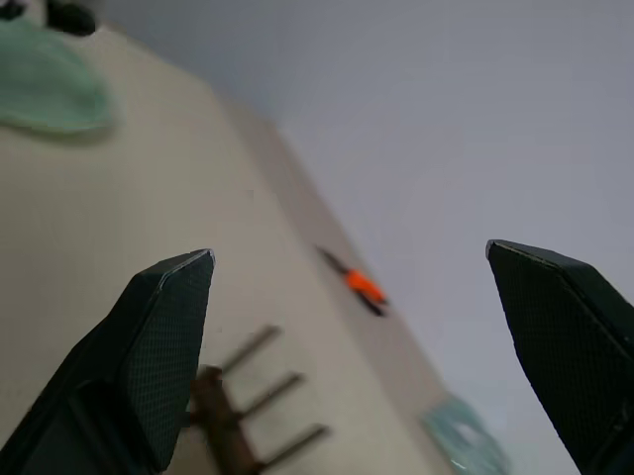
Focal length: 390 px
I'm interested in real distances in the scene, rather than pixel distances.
Find the distance between the point at column 155, row 279 and the point at column 360, row 242.

Straight line: 707 millimeters.

I want to know how far the point at column 226, row 367 is from the point at column 572, row 273.

It comes to 271 millimeters.

I'd like to know the distance between the point at column 418, row 419 and the point at column 582, row 451.

It comes to 503 millimeters.

